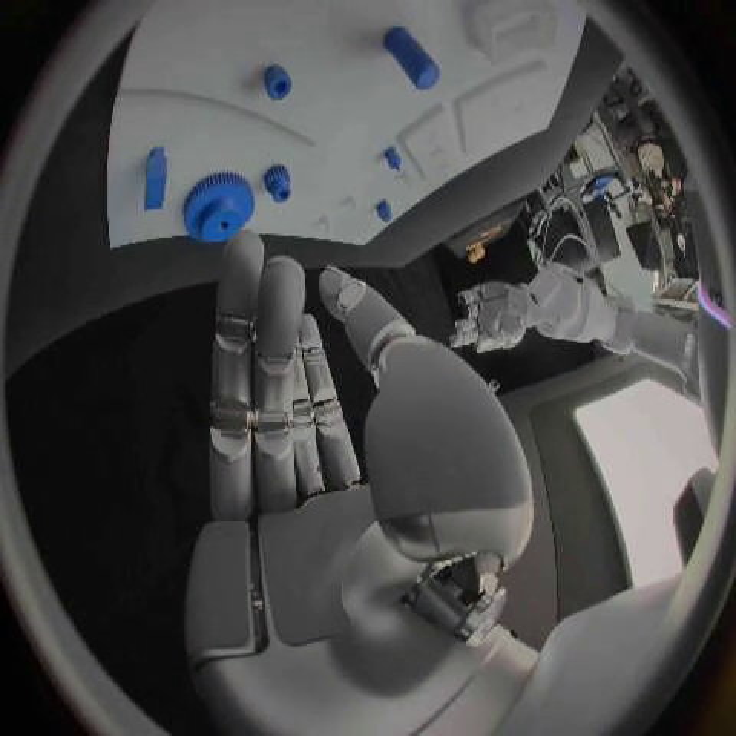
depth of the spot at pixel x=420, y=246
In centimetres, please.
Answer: approx. 60.4 cm
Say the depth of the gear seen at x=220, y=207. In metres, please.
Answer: approx. 0.115 m
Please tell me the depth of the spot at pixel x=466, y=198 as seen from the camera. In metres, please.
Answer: approx. 0.371 m
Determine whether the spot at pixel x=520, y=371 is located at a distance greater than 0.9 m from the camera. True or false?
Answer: true
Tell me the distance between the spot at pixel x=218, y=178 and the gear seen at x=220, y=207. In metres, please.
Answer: approx. 0.018 m
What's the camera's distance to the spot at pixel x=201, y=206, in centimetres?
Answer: approx. 10.8 cm
